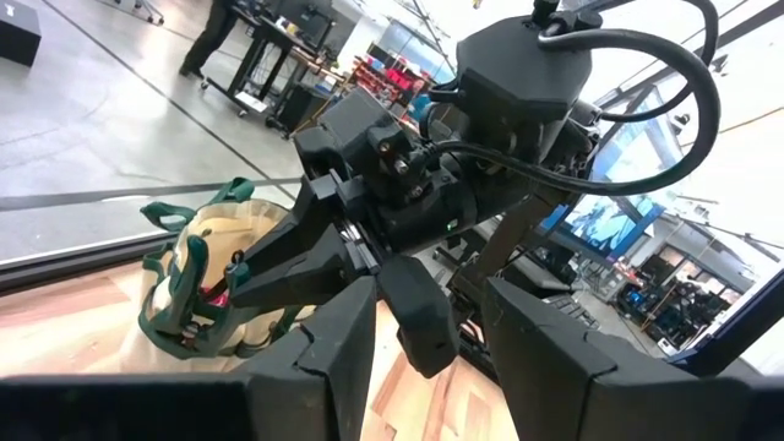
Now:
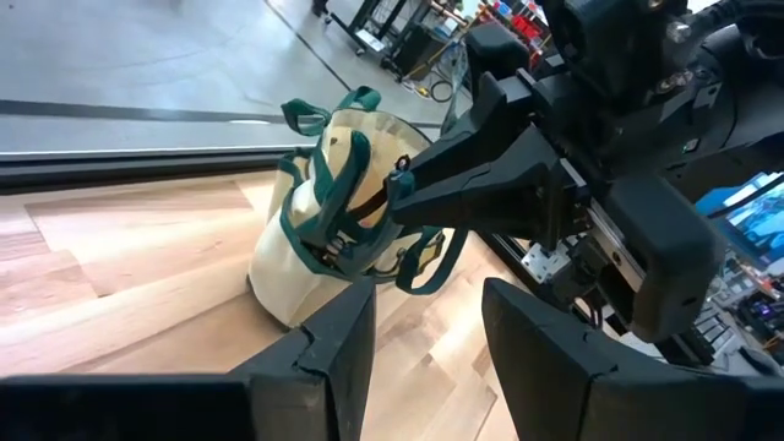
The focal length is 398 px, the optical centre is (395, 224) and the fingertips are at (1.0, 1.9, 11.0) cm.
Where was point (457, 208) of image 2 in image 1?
[288, 290]
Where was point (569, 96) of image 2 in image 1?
[361, 195]
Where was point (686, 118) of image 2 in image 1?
[444, 206]
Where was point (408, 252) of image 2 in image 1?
[277, 326]
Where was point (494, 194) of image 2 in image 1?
[313, 277]
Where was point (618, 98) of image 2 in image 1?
[387, 200]
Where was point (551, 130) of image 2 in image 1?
[353, 220]
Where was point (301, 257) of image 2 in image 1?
[162, 347]
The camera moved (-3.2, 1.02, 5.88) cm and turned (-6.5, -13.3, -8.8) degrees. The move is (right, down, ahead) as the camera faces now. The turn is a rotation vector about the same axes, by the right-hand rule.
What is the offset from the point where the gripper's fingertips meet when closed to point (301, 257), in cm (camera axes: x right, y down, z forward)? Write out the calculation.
Same point in image 1: (162, 347)
Lens distortion: small, but the parallax is too slight for a reliable depth
Depth: about 26.1 cm
Right of the camera = (x - centre x) * depth / focal length = (301 - 395) * 26.1 / 398 = -6.2 cm
Down from the camera = (y - centre y) * depth / focal length = (257 - 224) * 26.1 / 398 = 2.2 cm
From the fingertips = (right, down, depth) - fingertips = (-6.2, 2.2, 26.1) - (1.0, 1.9, 11.0) = (-7.2, 0.3, 15.1) cm
Between the fingers? no
